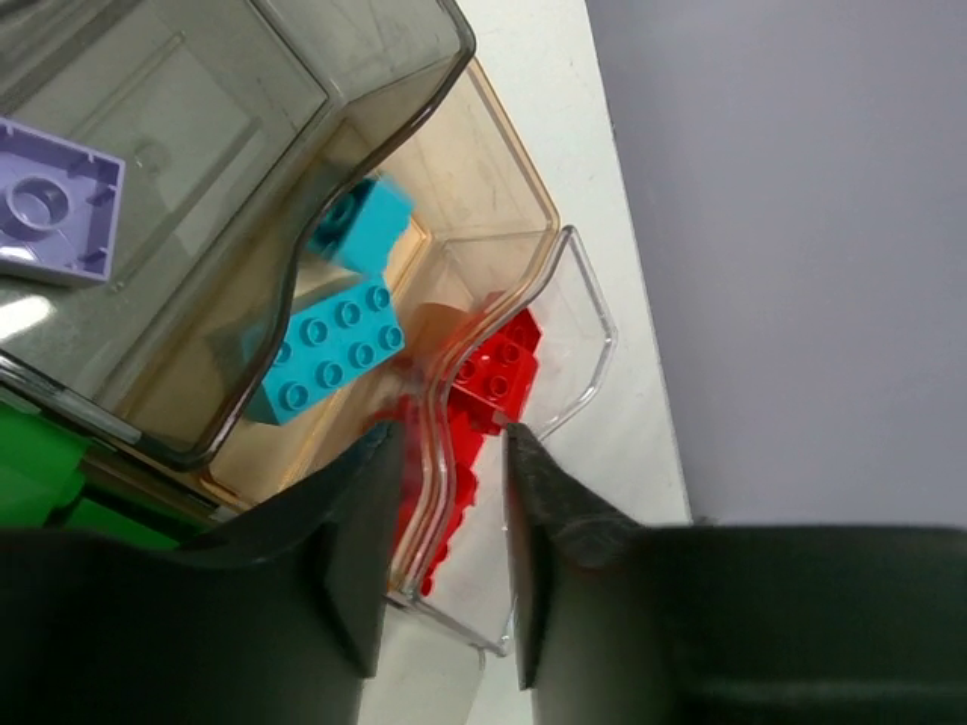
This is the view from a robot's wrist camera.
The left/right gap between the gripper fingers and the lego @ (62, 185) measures 92mm to the left.
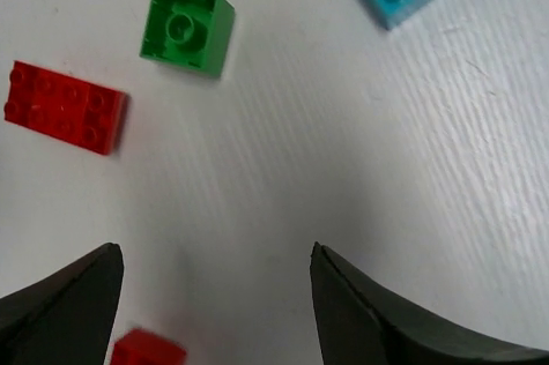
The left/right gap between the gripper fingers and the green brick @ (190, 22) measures 14mm to the left.
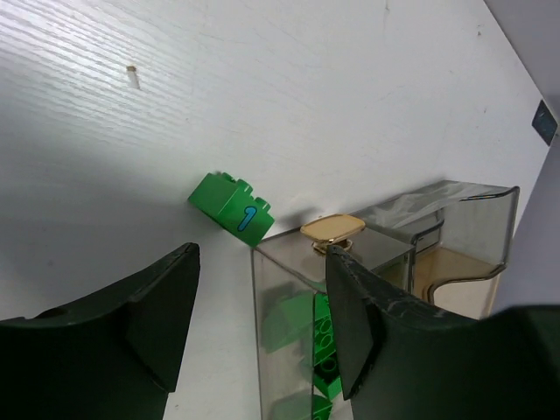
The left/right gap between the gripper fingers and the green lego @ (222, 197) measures 19mm to the left.
